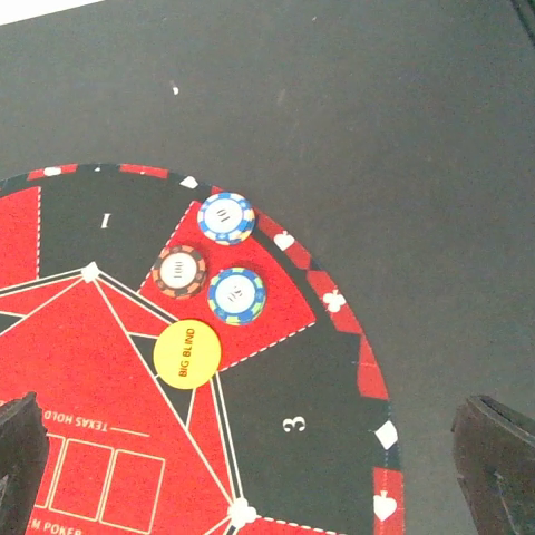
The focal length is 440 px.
Question: I want to know the distance between the gripper fingertips and the yellow big-blind disc. Give it in meters. A rough figure will do. Return JSON.
Answer: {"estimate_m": 0.22}

